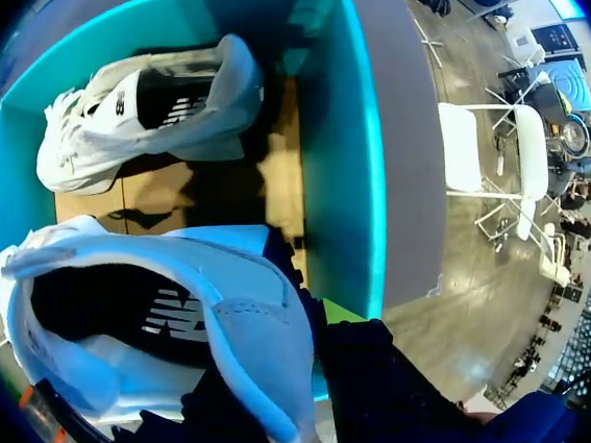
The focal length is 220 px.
Point (482, 306) lies at roughly 163.5 centimeters from the camera.
The Euclidean distance from point (437, 202) to point (482, 306) measures 246.7 centimeters.
The estimated depth of point (452, 143) from the camera is 68.7 centimeters.
